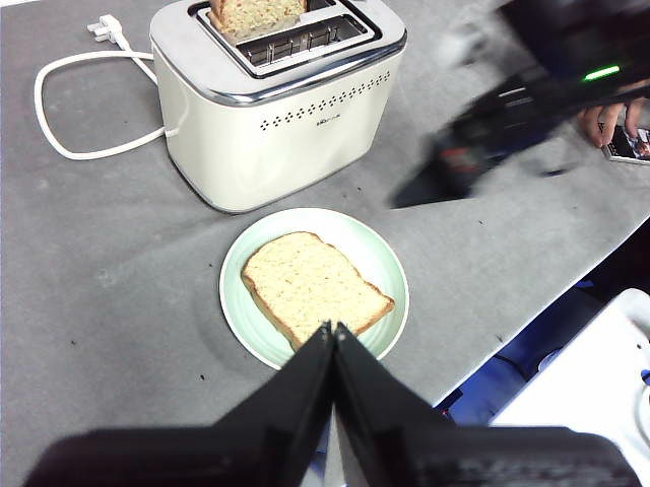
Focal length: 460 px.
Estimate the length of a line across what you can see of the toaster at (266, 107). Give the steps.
True size ≈ 24.6 cm
Opposite edges: (160, 107), (384, 107)
Size in the image = 384 - 160 = 224 px
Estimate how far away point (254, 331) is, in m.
0.462
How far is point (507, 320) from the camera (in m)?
0.528
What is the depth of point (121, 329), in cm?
44.7
